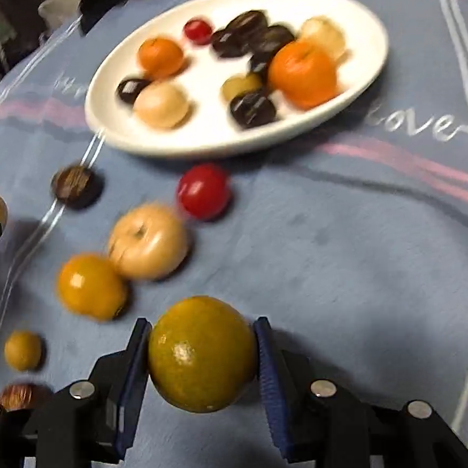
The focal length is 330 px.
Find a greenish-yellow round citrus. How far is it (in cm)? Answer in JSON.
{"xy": [203, 358], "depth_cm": 9.7}
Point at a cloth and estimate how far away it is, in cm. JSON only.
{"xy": [395, 269], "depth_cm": 14.3}
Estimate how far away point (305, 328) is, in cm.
14.8
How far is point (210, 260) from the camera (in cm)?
18.4
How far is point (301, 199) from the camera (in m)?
0.181
